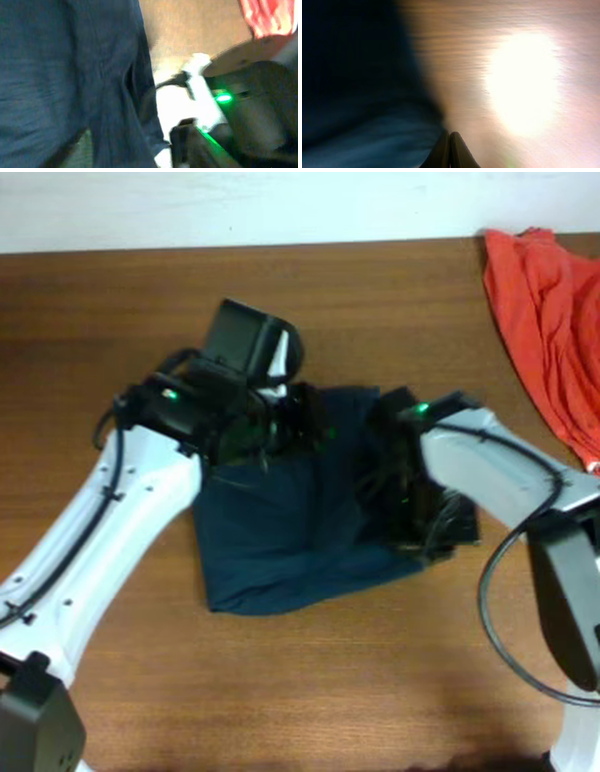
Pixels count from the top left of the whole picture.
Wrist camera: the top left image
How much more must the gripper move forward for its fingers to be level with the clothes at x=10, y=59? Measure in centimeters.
roughly 13.0 centimeters
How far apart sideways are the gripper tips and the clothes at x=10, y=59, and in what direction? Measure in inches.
left: 5.2 inches
